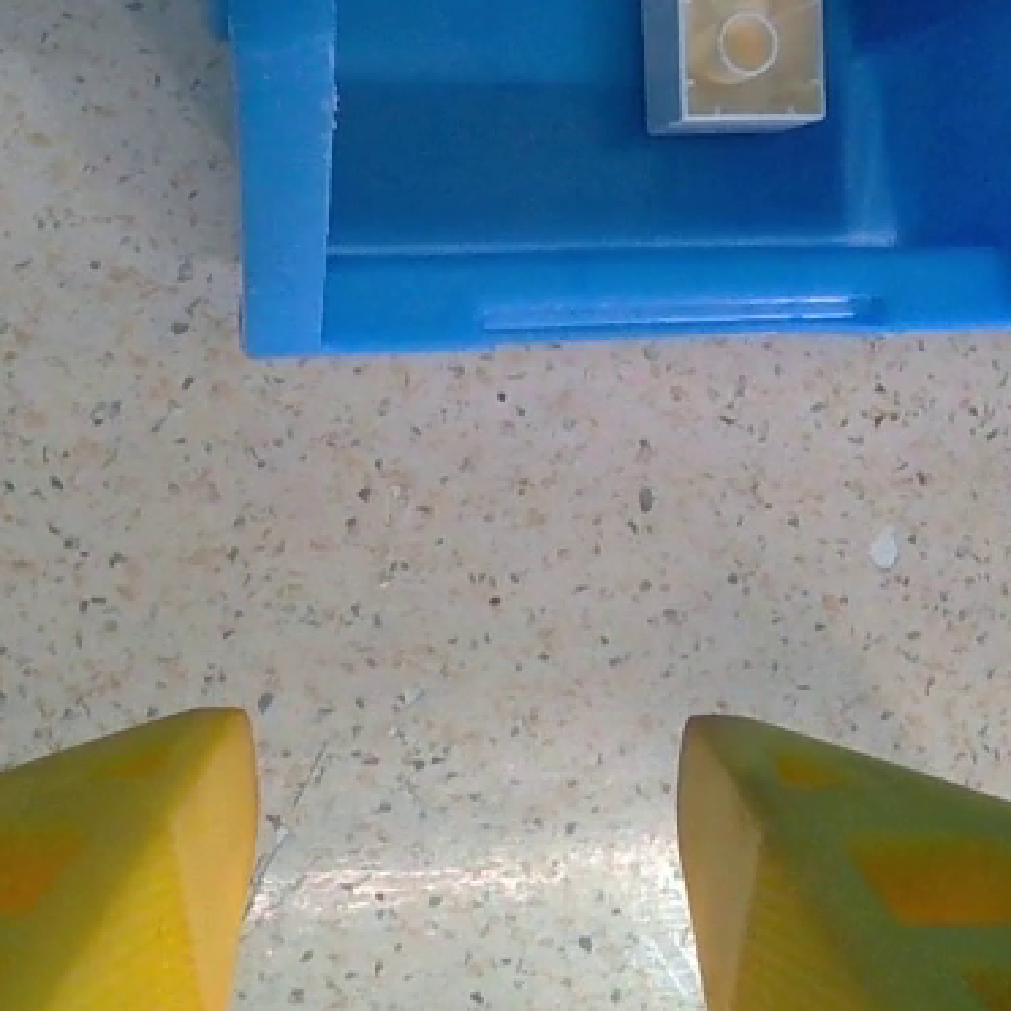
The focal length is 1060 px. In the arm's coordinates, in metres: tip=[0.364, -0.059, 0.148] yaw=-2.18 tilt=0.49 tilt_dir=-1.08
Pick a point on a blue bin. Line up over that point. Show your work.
Blue bin: at (292, 139)
Going straight down, the gripper lands at: (316, 520)
Error right in the image ≈ -0.011 m
Error up in the image ≈ 0.062 m
Image right, in the arm's axes = (cos(yaw), sin(yaw)) = (cos(-2.18), sin(-2.18)) = (-0.572, -0.820)
Image up, in the arm's axes = (-sin(yaw), cos(yaw)) = (0.820, -0.572)
Move = error right × image right + error up × image up = -0.011 × (-0.572, -0.820) + 0.062 × (0.820, -0.572) = (0.057, -0.026) m
New position = tip + move = (0.364, -0.059) + (0.057, -0.026) = (0.421, -0.085) m
Distance to move = √(0.057² + (-0.026)²) = 0.063 m
Lined up already (within 0.02 m)? 0.063 ≥ 0.02, so no
